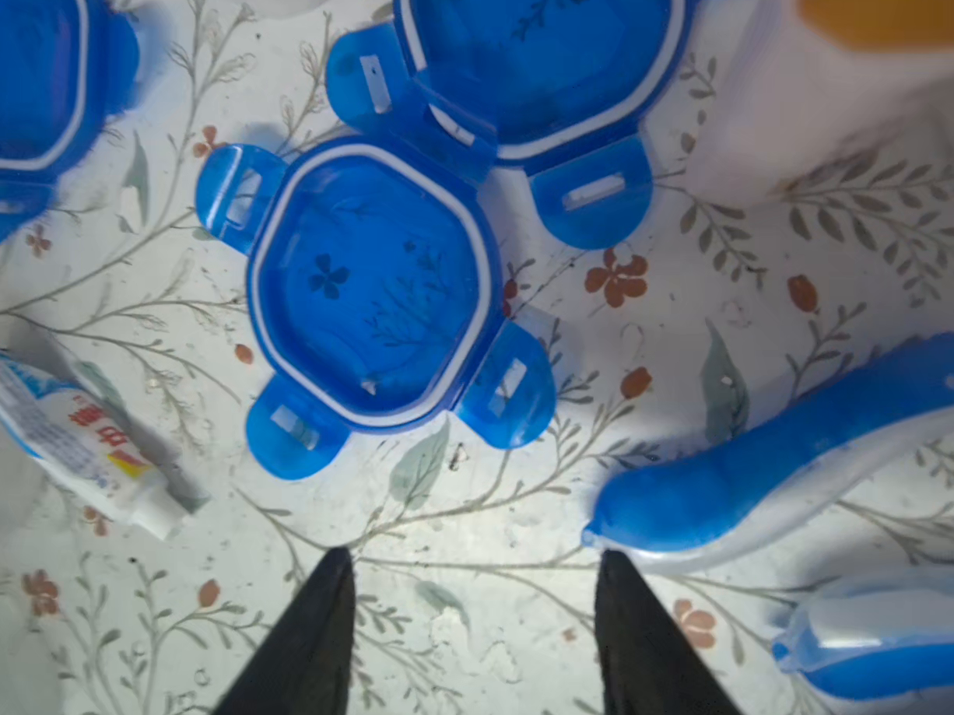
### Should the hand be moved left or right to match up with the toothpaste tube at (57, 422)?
left

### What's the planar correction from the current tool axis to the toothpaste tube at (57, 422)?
6.1 in to the left, 1.6 in down

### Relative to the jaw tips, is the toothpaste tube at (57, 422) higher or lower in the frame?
higher

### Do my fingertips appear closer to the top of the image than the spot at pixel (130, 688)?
yes

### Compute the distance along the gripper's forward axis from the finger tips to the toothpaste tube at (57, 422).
3.4 in

